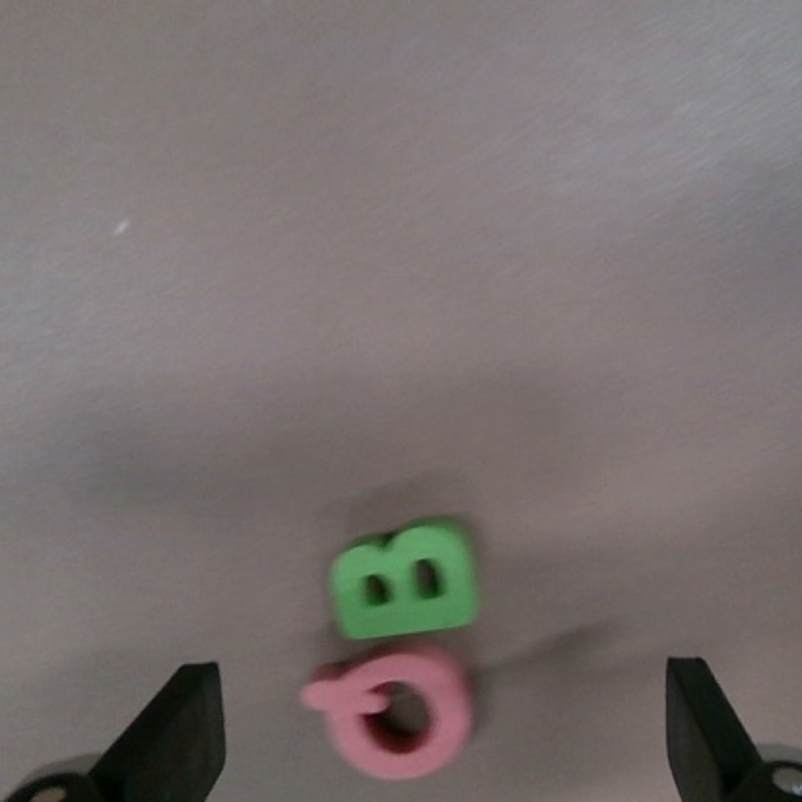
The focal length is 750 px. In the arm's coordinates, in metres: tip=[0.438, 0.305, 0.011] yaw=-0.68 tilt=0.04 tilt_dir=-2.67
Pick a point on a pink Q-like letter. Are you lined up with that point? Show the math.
Pink Q-like letter: pixel (348, 696)
Where the gripper would land: (449, 634)
Error right in the picture ~ -0.023 m
Error up in the picture ~ -0.011 m
Picture right, in the arm's axes = (cos(yaw), sin(yaw)) = (cos(-0.68), sin(-0.68)) = (0.778, -0.629)
Picture up, in the arm's axes = (-sin(yaw), cos(yaw)) = (0.629, 0.778)
Move = error right * picture right + error up * picture up = -0.023 * (0.778, -0.629) + (-0.011) * (0.629, 0.778) = (-0.025, 0.006) m
New position = tip + move = (0.438, 0.305) + (-0.025, 0.006) = (0.413, 0.311) m
Length of the move = sqrt((-0.025)**2 + 0.006**2) = 0.026 m
Lined up (within 0.02 m)? 0.026 >= 0.02, so no
